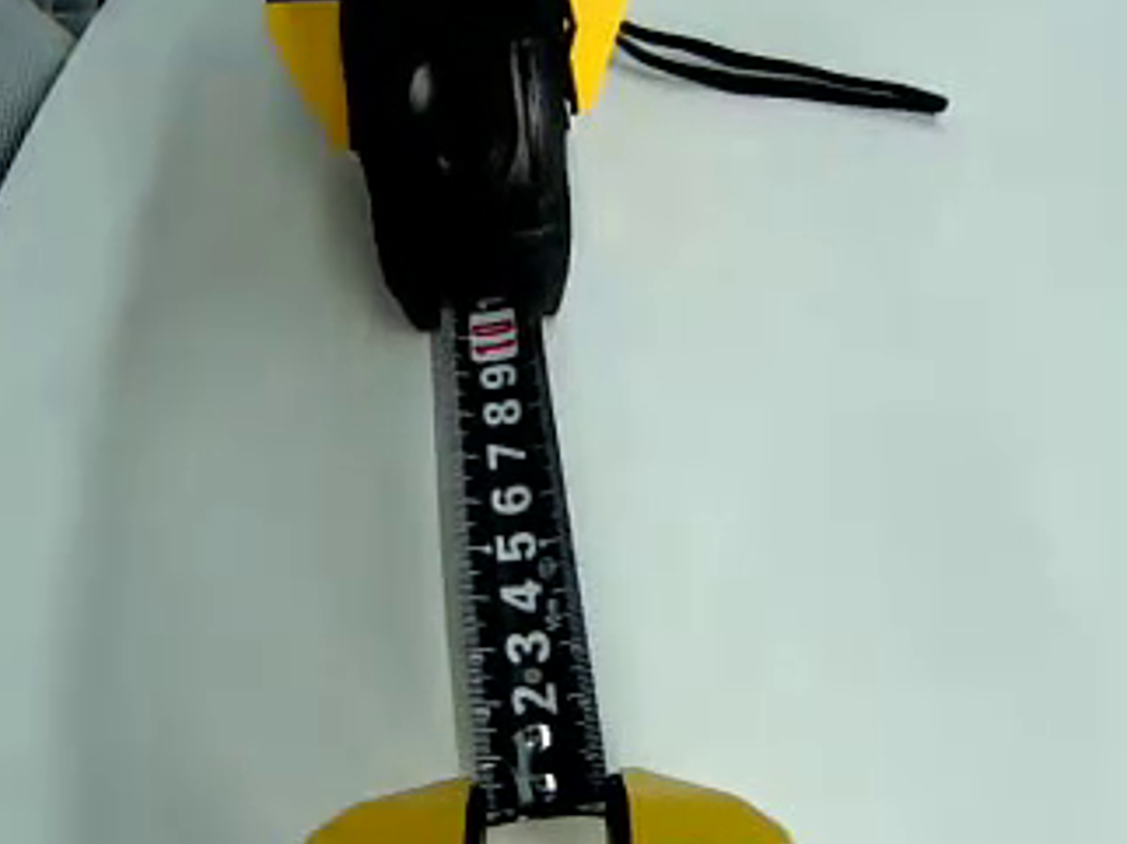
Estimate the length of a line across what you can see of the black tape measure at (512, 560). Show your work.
Actual span: about 2.3 cm
Edges: (453, 570), (570, 552)
Span in the image = sqrt((570 - 453)^2 + (570 - 552)^2) = 118 px
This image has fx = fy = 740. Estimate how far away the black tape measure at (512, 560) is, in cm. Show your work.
Distance = focal length * actual span / span in the image = 740 * 2.3 / 118 = 14.4 cm
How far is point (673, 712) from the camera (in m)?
0.136
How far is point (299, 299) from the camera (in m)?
0.183
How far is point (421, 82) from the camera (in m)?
0.127
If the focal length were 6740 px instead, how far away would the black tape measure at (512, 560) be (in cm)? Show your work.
Distance = focal length * actual span / span in the image = 6740 * 2.3 / 118 = 131.4 cm
